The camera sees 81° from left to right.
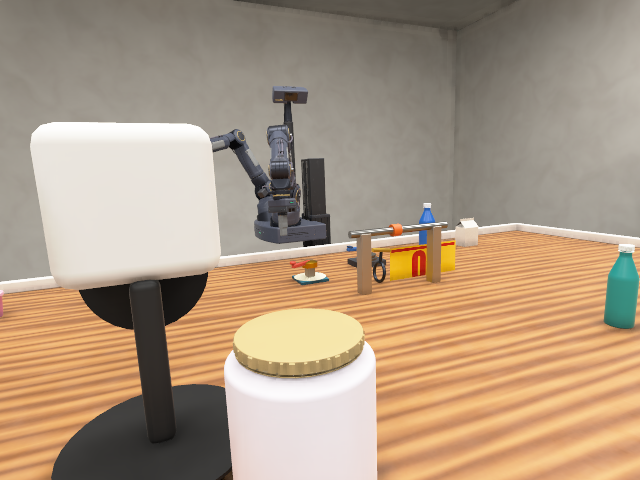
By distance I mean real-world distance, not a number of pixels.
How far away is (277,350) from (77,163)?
33.8 cm

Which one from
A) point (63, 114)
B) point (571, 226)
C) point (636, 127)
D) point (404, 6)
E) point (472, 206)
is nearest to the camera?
point (636, 127)

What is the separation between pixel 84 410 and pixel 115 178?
44.4cm

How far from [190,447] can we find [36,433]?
0.28 meters

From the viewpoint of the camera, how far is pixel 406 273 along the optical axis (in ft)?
4.59

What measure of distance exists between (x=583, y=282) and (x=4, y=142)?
554.4 centimetres

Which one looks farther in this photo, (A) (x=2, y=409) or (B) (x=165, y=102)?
(B) (x=165, y=102)

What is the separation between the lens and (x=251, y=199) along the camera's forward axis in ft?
17.95

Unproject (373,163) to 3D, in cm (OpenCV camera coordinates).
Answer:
(87.3, -124.8, 615.3)

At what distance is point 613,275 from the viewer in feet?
2.96

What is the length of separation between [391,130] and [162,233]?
611.3cm

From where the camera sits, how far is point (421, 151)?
21.251 feet

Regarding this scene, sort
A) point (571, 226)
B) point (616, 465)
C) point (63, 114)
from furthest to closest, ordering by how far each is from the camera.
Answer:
point (571, 226) → point (63, 114) → point (616, 465)

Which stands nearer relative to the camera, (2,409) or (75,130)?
(75,130)

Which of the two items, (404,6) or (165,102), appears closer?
(165,102)

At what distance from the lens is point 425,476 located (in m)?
0.49

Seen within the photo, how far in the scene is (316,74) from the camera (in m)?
5.57

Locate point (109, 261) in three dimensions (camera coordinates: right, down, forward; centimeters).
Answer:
(-27.6, 2.8, 49.5)

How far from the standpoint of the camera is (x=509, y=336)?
888mm

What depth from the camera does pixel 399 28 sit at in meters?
5.98

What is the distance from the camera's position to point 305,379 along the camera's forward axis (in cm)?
38.0

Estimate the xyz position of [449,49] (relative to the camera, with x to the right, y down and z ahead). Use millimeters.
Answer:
(2196, -3231, 6397)

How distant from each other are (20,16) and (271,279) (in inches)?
193.82
